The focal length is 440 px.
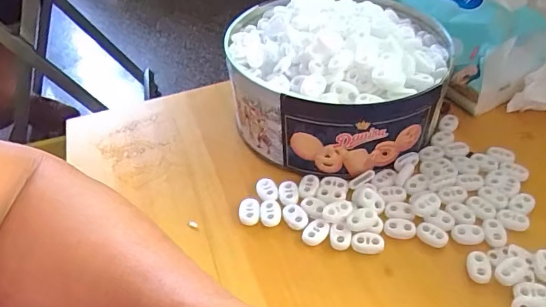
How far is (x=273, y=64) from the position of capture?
14.17 inches

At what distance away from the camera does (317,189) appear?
1.125 feet

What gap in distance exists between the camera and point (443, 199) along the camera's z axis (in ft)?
1.06

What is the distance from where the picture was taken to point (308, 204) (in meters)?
0.34

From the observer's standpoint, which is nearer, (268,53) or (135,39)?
(268,53)

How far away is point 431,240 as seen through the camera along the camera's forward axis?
302mm

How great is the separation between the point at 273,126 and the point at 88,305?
0.17m

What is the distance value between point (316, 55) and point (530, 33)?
200 millimetres

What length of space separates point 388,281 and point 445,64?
180 mm

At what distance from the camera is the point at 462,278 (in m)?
0.28

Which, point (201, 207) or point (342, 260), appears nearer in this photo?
point (342, 260)

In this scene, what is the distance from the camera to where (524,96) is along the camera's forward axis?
0.38m

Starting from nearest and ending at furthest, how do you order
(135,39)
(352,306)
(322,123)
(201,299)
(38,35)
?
(201,299) < (352,306) < (322,123) < (38,35) < (135,39)

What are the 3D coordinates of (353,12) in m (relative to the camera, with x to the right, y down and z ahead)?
(0.070, -0.121, 0.373)

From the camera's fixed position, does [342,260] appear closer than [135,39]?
Yes

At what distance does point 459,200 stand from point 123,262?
0.23 meters

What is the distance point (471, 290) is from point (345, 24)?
0.22m

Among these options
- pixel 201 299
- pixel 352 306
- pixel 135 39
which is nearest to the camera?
pixel 201 299

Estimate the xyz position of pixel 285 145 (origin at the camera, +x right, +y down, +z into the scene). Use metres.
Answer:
(0.011, -0.006, 0.347)

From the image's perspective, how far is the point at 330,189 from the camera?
1.118 feet

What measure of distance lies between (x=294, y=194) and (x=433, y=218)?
0.342 feet

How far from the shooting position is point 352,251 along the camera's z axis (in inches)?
12.08

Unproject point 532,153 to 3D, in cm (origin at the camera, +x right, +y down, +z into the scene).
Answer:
(22.0, 0.1, 35.5)
